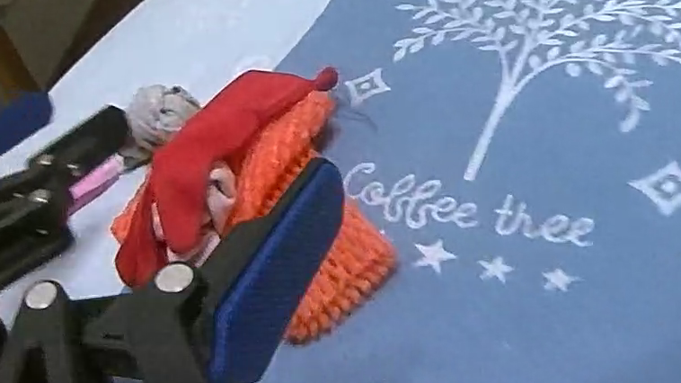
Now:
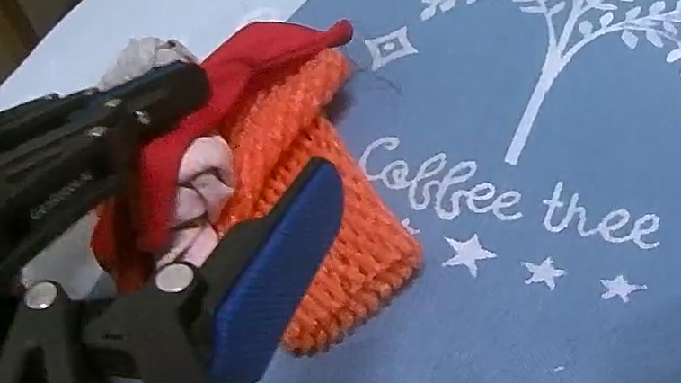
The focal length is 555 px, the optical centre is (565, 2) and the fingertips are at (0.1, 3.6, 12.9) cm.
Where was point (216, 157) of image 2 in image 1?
[223, 181]
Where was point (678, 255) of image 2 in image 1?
[610, 251]
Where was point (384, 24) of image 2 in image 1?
[361, 67]
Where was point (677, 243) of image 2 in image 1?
[609, 241]
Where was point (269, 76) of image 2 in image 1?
[265, 117]
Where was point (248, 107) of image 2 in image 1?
[250, 144]
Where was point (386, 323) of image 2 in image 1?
[367, 315]
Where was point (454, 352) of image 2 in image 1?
[423, 338]
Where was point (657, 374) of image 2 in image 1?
[591, 351]
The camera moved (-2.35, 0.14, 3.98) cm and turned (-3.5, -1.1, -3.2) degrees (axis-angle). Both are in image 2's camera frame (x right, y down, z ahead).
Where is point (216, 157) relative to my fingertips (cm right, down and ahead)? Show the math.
Same point in image 1: (223, 181)
Lens distortion: too large to triangulate
Depth ≈ 17.3 cm
Right of the camera ≈ -13.1 cm
Down from the camera ≈ 5.9 cm
From the fingertips = (right, down, depth) - fingertips = (-13.1, 5.9, 17.3) - (0.1, 3.6, 12.9) = (-13.2, 2.3, 4.4) cm
Between the fingers? no
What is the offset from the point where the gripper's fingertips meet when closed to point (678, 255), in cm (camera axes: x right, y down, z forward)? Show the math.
Same point in image 1: (610, 251)
Lens distortion: too large to triangulate
Depth ≈ 18.3 cm
Right of the camera ≈ 4.1 cm
Down from the camera ≈ 9.2 cm
From the fingertips = (right, down, depth) - fingertips = (4.1, 9.2, 18.3) - (0.1, 3.6, 12.9) = (4.0, 5.6, 5.4) cm
Between the fingers? no
